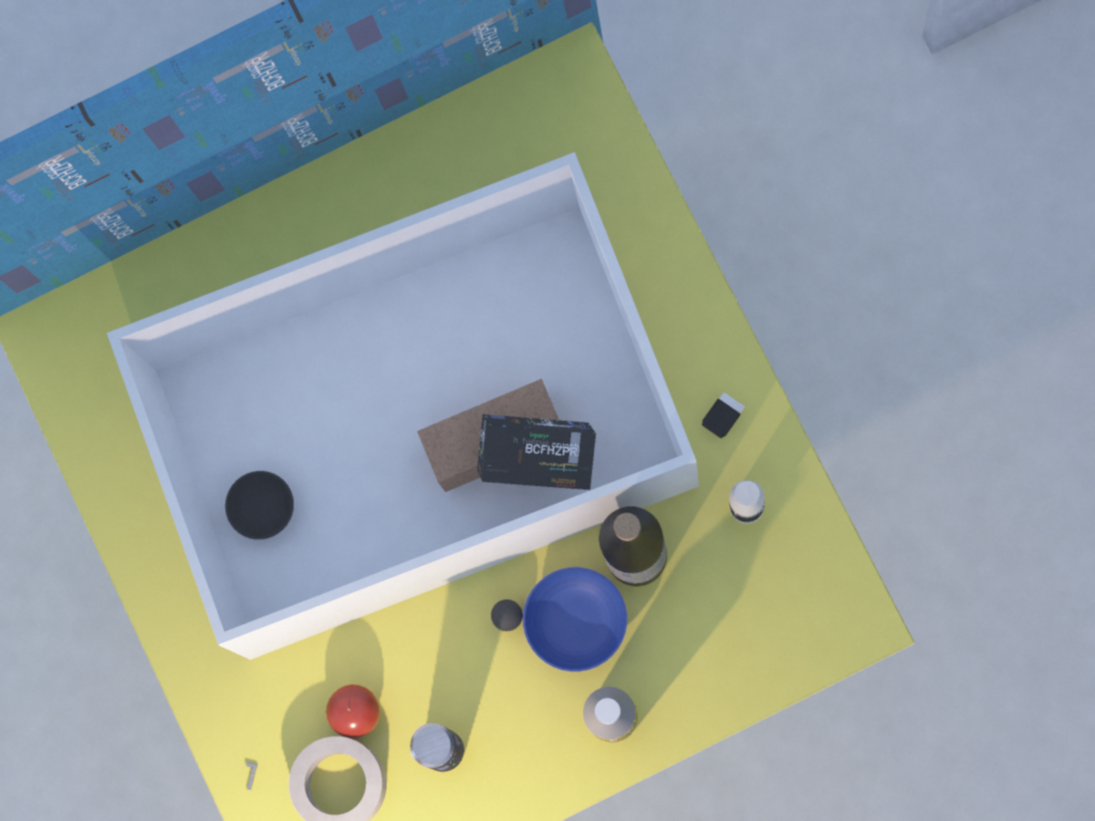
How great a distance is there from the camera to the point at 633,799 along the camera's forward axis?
4.302 meters

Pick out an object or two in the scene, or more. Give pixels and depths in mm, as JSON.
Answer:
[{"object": "bottle", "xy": [633, 545], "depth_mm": 3320}]

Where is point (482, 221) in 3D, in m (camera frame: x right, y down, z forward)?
(-0.080, -0.233, 3.520)

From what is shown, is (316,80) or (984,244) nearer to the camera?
(316,80)

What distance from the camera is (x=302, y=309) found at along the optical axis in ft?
11.846

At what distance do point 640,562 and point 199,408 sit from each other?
637 mm

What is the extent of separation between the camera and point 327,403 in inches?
142.18

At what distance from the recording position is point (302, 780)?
11.451ft

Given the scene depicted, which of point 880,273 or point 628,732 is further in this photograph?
point 880,273

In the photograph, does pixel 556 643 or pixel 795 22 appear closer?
pixel 556 643

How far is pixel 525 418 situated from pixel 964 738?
1141 mm

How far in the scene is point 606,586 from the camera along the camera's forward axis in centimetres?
352.8

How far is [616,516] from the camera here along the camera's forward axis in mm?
3353

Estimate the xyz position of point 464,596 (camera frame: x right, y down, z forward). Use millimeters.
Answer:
(-103, 231, 3562)

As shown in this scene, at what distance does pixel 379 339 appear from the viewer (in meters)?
3.620

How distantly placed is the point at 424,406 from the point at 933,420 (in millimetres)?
1066

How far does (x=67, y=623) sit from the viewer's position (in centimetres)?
440.6

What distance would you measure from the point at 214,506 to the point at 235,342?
21.1cm
